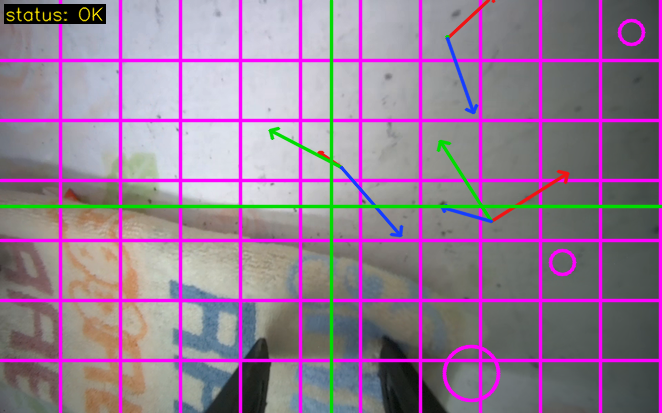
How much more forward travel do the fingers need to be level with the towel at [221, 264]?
1.5 cm
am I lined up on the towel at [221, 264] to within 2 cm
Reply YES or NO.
NO
